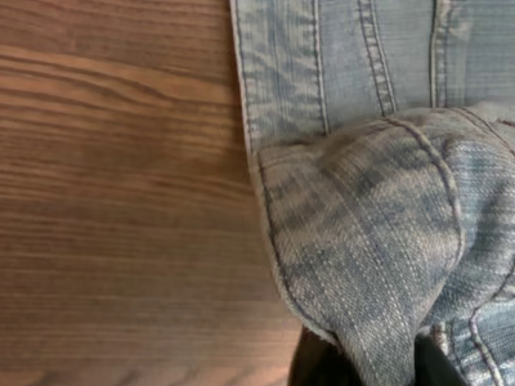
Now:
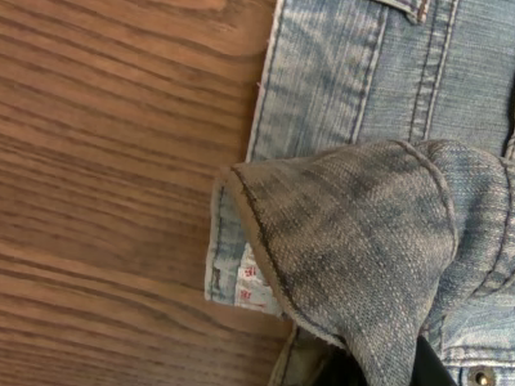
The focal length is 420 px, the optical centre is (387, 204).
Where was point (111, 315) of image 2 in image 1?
[63, 95]
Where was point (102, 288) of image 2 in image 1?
[48, 71]
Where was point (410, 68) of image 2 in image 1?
out of view
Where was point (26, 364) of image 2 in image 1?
out of view
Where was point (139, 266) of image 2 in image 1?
[77, 49]
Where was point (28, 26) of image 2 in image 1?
out of view
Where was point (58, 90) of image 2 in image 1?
out of view
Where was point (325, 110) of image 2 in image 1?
out of view
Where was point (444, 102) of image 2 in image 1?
out of view
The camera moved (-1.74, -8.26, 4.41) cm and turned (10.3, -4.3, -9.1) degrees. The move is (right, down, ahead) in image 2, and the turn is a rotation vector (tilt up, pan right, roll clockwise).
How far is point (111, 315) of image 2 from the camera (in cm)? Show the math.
Match in image 1: (63, 95)
Lens distortion: small
Without the rotation = (63, 95) rotated by (-10.3, 4.3, 9.1) degrees = (135, 133)
Parallax in y = 133 - 315 = -182 px
Pixels from centre = 133 - 204 = -71 px
Depth = (focal length * move down - pixels from centre * move ahead) / parallax = (420 * (-8.26) - (-71) * 4.41) / (-182) = (-3469.2 - (-313.11)) / (-182) = -3156.09 / (-182) = 17.3 cm
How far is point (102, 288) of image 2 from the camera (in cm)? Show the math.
Match in image 1: (48, 71)
Lens distortion: small
Without the rotation = (48, 71) rotated by (-10.3, 4.3, 9.1) degrees = (128, 111)
Parallax in y = 111 - 288 = -177 px
Pixels from centre = 111 - 204 = -93 px
Depth = (focal length * move down - pixels from centre * move ahead) / parallax = (420 * (-8.26) - (-93) * 4.41) / (-177) = (-3469.2 - (-410.13)) / (-177) = -3059.07 / (-177) = 17.3 cm
